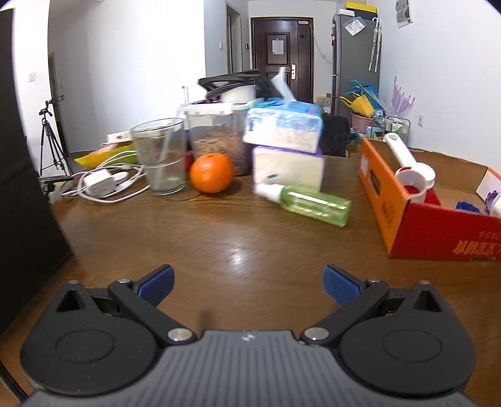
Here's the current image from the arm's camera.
Input: Would the orange fruit make it through a 2.9 cm-wide passage? Return a boolean.
Output: False
Input: Which has the larger distance to the camera, the red box or the white cap at [270, 191]?
Output: Checking the red box against the white cap at [270, 191], the farther from the camera turns out to be the white cap.
